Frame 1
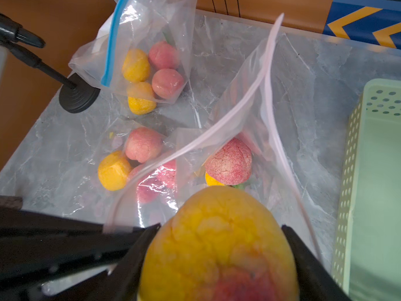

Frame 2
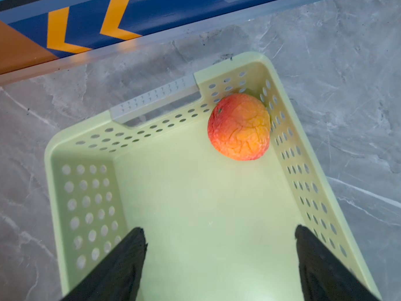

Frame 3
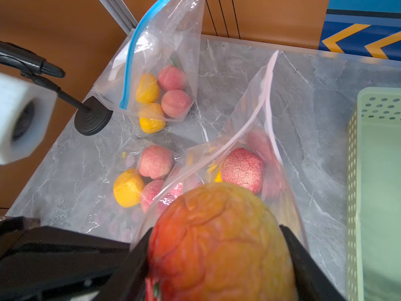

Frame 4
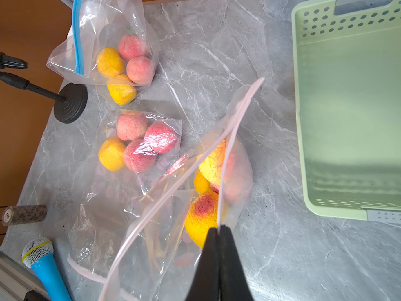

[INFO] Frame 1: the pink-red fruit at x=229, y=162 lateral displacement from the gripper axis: 0.011 m to the right
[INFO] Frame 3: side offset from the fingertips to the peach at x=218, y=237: 0.001 m to the left
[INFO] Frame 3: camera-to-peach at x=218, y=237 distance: 0.064 m
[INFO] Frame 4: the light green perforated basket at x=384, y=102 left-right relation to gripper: right
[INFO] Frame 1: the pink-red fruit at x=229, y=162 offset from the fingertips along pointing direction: 0.136 m
